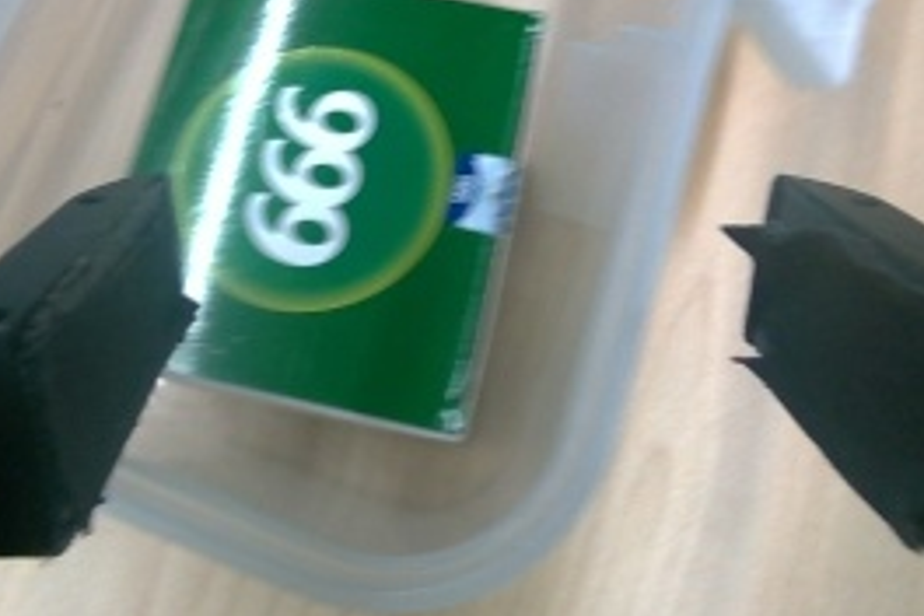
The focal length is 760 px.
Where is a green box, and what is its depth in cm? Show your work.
Position in the image: (334, 131)
Edge pixels: (137, 156), (501, 229)
Span in pixels = sqrt((501 - 137)^2 + (229 - 156)^2) = 371 px
True span: about 7.3 cm
Depth = focal length * true span / span in pixels = 760 * 7.3 / 371 = 15.0 cm
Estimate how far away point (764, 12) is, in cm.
23.4
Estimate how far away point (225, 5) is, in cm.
15.8
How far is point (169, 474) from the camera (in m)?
0.208
